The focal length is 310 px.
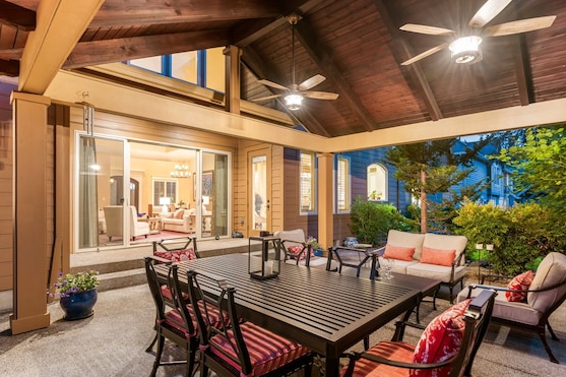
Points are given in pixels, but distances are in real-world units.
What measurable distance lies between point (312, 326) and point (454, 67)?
15.3 feet

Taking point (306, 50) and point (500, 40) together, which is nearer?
point (500, 40)

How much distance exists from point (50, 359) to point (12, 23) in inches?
111

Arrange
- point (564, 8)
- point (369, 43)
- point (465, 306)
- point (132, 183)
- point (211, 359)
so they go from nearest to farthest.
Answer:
point (465, 306)
point (211, 359)
point (564, 8)
point (369, 43)
point (132, 183)

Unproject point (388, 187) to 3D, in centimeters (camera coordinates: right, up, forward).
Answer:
(412, 3, 1182)

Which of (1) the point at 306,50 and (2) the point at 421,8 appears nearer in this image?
(2) the point at 421,8

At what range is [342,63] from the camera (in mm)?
5316

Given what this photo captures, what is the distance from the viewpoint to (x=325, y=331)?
1574 millimetres

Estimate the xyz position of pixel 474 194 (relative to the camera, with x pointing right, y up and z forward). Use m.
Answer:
(4.88, -0.16, 7.68)

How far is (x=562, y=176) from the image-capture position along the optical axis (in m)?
4.66

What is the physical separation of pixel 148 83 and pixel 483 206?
23.1ft

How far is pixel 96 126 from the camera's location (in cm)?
599

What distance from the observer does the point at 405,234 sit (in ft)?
17.4

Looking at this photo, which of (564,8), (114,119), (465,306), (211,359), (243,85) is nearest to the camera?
(465,306)

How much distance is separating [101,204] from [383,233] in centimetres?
771

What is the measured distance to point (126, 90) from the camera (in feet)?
13.6

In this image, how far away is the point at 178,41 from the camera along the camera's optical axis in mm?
4779

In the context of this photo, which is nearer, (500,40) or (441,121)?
(500,40)

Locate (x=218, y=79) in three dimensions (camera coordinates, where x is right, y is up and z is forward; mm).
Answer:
(-1536, 2617, 7595)

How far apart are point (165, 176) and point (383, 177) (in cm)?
883

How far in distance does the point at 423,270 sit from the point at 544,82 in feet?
10.4

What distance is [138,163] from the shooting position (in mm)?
12144

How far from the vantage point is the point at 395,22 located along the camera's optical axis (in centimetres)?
429
